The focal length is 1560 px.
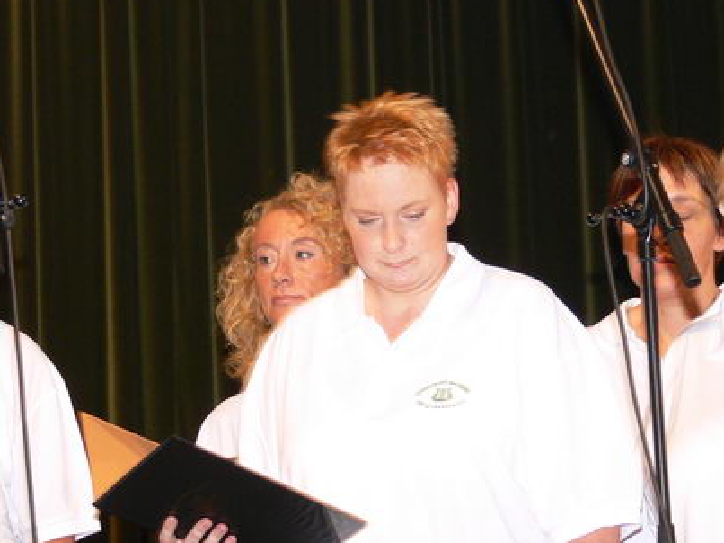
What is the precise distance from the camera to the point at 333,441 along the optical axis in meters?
2.66

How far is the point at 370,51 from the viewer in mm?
5183

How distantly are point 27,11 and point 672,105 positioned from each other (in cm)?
223

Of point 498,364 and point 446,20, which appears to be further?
point 446,20

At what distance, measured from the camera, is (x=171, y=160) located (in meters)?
4.96

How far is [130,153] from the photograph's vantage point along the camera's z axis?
4937 mm

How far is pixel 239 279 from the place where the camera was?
3955 mm

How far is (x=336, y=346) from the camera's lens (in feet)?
9.14

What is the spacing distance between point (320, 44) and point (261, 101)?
299 mm

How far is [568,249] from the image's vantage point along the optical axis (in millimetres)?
5347

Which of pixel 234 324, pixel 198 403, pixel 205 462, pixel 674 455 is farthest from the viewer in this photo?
pixel 198 403

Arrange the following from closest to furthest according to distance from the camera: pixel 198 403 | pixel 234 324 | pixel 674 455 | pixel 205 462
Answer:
pixel 205 462
pixel 674 455
pixel 234 324
pixel 198 403

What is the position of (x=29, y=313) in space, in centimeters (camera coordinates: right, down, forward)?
(-102, 13, 481)

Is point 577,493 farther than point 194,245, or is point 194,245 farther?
point 194,245

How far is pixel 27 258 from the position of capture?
4.82 meters

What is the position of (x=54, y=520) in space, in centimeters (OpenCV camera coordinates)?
(-64, 52, 325)

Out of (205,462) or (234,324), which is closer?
(205,462)

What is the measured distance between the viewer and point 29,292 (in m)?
4.81

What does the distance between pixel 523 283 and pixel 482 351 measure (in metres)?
0.15

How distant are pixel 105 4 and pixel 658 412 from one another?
312 centimetres

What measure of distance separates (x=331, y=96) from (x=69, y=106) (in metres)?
0.86

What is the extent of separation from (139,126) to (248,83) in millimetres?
390

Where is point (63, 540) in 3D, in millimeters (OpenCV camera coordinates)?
(-626, 564, 3283)
